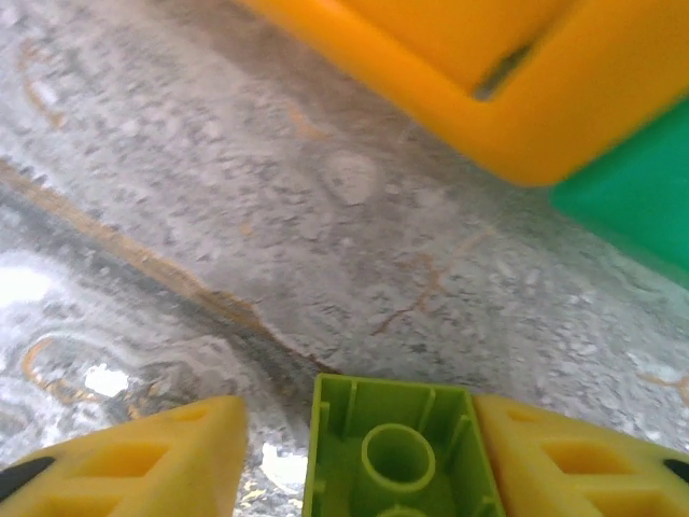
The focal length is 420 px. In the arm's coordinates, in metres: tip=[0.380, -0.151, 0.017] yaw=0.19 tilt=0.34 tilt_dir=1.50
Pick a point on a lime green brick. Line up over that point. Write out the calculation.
Lime green brick: at (393, 457)
Going straight down, the gripper lands at: (355, 418)
Gap right in the picture ≈ 0.006 m
Gap up in the picture ≈ -0.001 m
Picture right, in the arm's axes = (cos(yaw), sin(yaw)) = (cos(0.19), sin(0.19)) = (0.982, 0.189)
Picture up, in the arm's axes = (-sin(yaw), cos(yaw)) = (-0.189, 0.982)
Move = gap right · picture right + gap up · picture up = 0.006 · (0.982, 0.189) + (-0.001) · (-0.189, 0.982) = (0.006, 0.000) m
Goal = tip + move = (0.380, -0.151) + (0.006, 0.000) = (0.386, -0.151) m
Length of the move = √(0.006² + 0.000²) = 0.006 m
Lined up before the move (within 0.02 m)? 0.006 < 0.02, so yes
